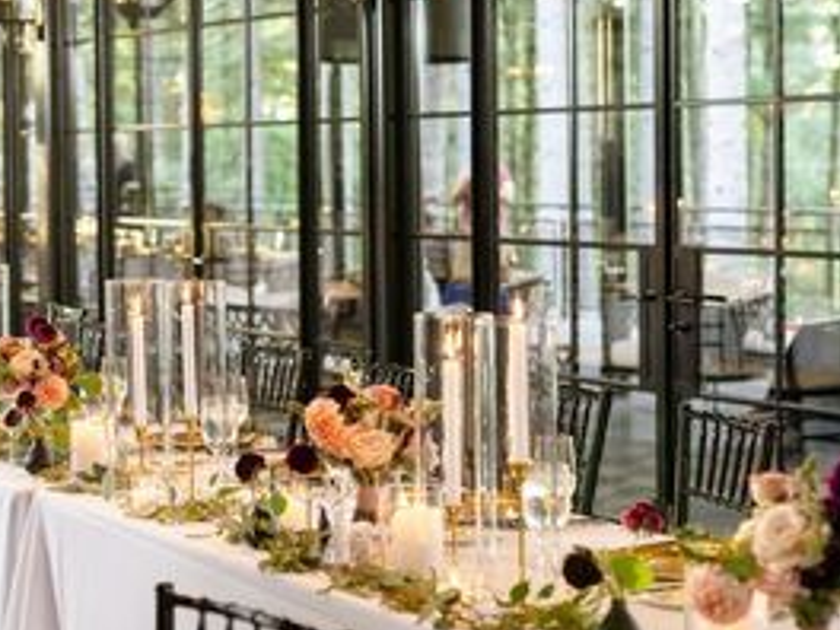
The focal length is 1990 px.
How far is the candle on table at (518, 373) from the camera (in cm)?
317.6
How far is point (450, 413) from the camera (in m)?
3.234
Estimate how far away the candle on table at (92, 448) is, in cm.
444.1
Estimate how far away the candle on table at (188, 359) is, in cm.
409.8
